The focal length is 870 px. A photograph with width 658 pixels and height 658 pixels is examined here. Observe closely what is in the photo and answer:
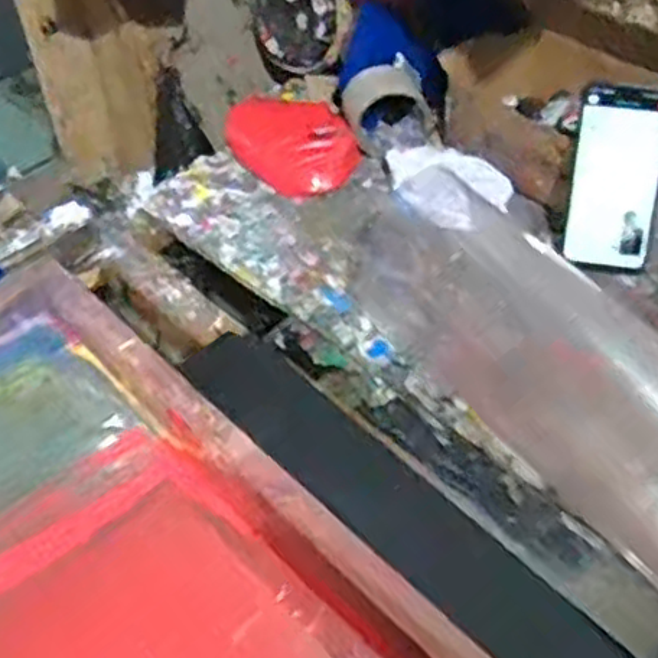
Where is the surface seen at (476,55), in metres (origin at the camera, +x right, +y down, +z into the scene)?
(0.168, -0.310, 0.954)

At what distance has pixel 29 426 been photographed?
675mm

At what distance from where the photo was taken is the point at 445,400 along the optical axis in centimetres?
67.2

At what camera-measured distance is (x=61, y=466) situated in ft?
2.129

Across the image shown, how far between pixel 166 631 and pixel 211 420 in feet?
0.451

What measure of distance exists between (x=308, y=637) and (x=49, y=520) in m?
0.200

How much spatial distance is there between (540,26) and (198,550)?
0.620 m

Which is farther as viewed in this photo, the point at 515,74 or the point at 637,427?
the point at 515,74

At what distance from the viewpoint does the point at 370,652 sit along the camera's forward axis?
21.24 inches

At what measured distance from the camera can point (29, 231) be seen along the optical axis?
0.755m

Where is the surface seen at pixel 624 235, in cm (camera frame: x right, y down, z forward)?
(25.8, -8.2, 73.6)

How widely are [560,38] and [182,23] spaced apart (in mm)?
411

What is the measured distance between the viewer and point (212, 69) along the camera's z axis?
1.004 m

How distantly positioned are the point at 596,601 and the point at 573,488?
0.350 ft

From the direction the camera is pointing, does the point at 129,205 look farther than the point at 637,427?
Yes

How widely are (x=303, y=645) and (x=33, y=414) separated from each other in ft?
0.909

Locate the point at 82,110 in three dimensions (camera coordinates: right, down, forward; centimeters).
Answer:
(-27.8, -25.2, 100.5)

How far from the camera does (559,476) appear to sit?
658mm

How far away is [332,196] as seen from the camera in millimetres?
864

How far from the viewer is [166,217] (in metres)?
0.841
